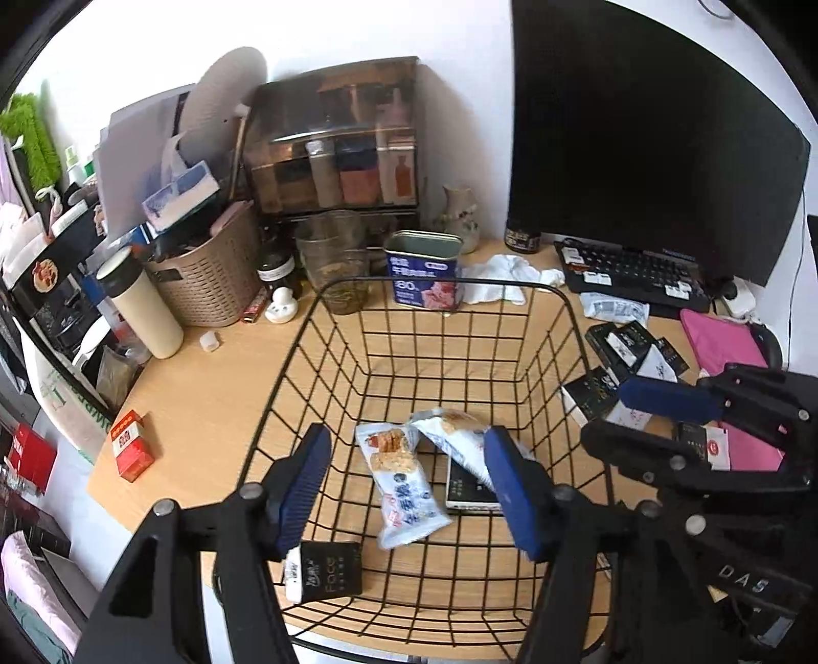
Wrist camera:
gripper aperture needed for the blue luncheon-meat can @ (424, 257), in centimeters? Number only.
8.7

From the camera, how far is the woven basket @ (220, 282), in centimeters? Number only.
36.7

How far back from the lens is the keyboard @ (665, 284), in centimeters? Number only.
38.1

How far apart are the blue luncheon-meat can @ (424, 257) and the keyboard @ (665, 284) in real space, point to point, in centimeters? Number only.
41.4

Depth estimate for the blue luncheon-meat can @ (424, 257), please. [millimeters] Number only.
338

